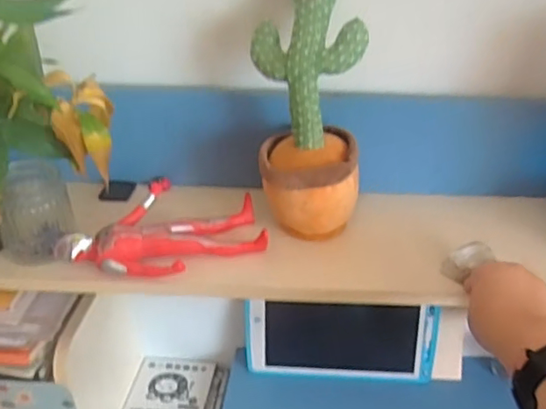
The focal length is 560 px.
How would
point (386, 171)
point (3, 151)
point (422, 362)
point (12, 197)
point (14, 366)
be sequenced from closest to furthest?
point (3, 151)
point (12, 197)
point (14, 366)
point (386, 171)
point (422, 362)

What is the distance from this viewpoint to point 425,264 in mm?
608

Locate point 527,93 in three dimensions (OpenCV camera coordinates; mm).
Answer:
(315, -138, 670)

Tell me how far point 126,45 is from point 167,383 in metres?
0.55

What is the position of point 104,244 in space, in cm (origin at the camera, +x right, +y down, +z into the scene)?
(-17.4, 4.2, 60.7)

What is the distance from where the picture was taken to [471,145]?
711 mm

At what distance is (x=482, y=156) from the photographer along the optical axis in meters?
0.70

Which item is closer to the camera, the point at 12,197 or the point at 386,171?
the point at 12,197

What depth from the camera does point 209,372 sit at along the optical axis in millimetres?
972

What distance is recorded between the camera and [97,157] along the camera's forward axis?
1.869 ft

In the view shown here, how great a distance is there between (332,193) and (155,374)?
21.06 inches

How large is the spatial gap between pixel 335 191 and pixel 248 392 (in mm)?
424

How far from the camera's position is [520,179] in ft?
2.23

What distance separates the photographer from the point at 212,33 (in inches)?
26.63

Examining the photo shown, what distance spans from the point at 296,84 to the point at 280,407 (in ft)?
1.79

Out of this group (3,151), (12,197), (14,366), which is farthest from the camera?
(14,366)

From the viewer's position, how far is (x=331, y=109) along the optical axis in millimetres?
782

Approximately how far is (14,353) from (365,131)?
52.3 cm

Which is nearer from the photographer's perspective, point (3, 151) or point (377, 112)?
point (3, 151)

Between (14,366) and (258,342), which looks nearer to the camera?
(14,366)

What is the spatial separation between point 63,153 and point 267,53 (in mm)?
230

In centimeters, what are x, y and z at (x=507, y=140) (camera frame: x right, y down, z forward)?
(29.4, -8.0, 67.9)

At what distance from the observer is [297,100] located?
59.1 cm
